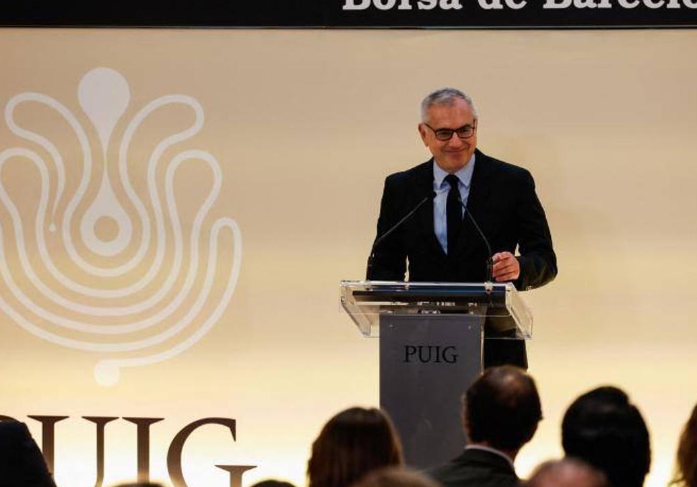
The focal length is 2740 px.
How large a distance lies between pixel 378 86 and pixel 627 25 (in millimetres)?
1181

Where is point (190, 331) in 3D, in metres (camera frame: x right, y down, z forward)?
(-0.73, 0.41, 12.77)

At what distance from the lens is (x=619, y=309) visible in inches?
489

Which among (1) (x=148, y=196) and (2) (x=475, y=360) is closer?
(2) (x=475, y=360)

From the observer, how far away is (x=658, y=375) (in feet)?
40.5

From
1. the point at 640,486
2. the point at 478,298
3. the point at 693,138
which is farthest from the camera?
the point at 693,138

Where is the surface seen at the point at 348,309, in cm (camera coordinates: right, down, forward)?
(0, 21, 885)

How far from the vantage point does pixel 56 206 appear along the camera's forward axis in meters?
12.9

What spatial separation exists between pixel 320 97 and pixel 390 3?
581 mm

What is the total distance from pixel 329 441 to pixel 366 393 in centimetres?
612

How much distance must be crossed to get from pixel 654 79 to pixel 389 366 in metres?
4.13

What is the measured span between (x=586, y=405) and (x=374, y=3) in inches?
230

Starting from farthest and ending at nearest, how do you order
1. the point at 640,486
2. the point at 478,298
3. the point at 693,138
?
1. the point at 693,138
2. the point at 478,298
3. the point at 640,486

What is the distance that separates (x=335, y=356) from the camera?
41.5 feet

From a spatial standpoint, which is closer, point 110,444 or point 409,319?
point 409,319

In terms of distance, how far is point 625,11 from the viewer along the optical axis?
12.3m

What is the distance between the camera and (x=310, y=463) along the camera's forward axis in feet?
21.6

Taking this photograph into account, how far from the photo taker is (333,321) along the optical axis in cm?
1270

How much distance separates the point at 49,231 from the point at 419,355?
4648mm

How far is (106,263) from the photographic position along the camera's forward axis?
12.9m

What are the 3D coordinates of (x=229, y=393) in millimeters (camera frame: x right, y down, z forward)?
(-551, 696, 12684)

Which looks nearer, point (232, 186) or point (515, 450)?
point (515, 450)

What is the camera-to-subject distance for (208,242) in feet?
42.0
